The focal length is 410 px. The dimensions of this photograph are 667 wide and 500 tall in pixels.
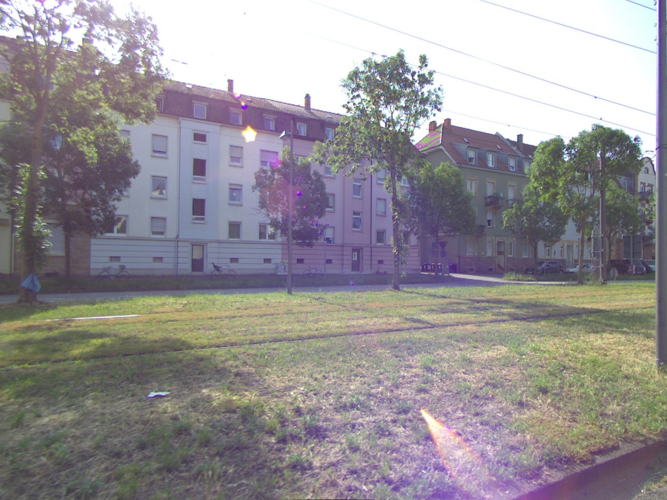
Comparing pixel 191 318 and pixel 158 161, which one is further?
pixel 158 161

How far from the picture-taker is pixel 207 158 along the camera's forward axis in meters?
33.7

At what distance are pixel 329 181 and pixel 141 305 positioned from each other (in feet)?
98.1

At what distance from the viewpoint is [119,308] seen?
33.6 feet

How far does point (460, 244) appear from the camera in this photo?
47.7 metres

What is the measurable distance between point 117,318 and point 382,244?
35055mm

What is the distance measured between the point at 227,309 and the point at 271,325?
2.78 m

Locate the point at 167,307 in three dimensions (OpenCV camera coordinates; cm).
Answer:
(-422, 140, 1042)

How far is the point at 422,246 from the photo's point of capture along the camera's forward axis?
52246 mm

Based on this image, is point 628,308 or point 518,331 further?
point 628,308

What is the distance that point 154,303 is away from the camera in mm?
11352

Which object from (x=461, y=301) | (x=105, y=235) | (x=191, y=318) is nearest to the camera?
(x=191, y=318)

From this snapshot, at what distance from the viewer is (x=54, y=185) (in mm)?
19044

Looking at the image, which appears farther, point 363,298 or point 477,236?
point 477,236

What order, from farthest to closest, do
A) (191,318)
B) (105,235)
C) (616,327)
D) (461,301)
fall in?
1. (105,235)
2. (461,301)
3. (191,318)
4. (616,327)

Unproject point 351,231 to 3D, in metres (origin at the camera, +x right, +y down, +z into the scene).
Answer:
(1.75, -1.73, 40.21)

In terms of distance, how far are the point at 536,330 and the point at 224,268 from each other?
3006 cm

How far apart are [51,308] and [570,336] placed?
11.5 metres

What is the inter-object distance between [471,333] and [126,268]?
2989 centimetres

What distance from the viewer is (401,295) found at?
13.8 meters

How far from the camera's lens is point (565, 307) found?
10780mm

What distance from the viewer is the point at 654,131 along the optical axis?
4.96m

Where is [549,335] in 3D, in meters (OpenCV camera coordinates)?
(3.56, 1.36, 6.74)
